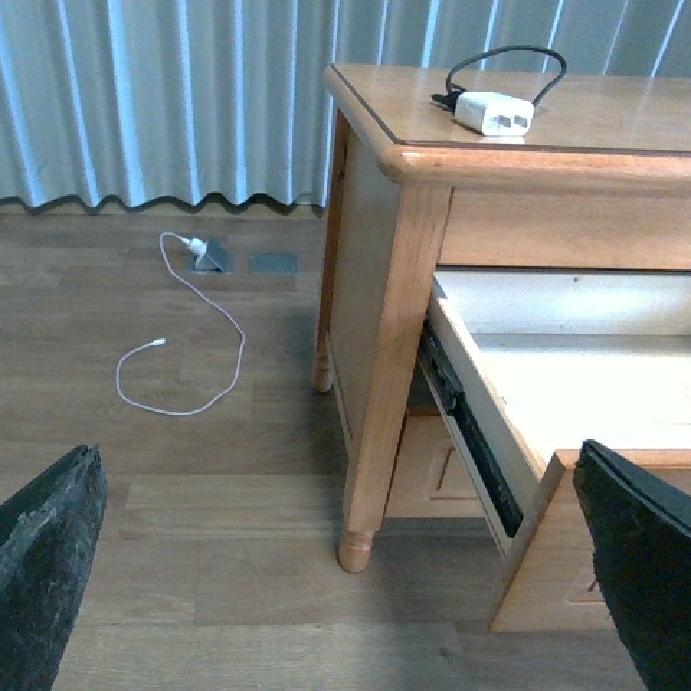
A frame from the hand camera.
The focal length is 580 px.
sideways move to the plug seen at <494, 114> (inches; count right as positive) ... +6
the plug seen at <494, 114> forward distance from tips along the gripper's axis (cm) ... 36
